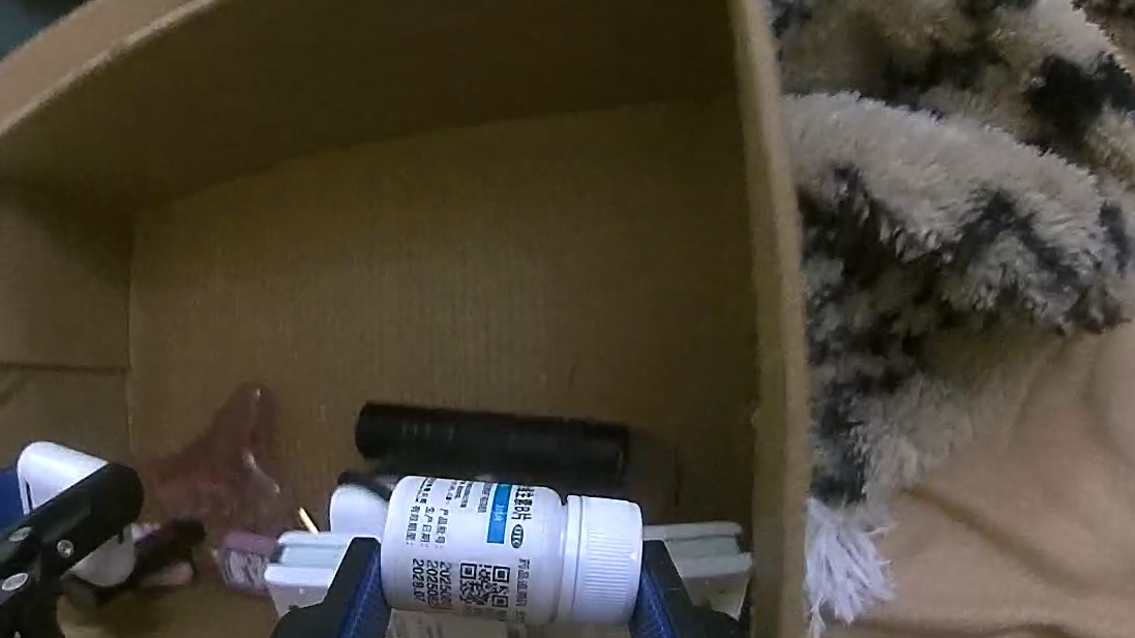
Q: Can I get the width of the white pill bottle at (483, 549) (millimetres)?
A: About 25 millimetres across.
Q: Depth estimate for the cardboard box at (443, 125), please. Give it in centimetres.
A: 20.9 centimetres, roughly.
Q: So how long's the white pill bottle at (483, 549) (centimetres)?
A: It's 4.6 centimetres long.
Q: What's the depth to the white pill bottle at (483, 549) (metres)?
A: It's 0.107 metres away.
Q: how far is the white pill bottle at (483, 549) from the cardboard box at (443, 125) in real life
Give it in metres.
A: Close to 0.160 metres.
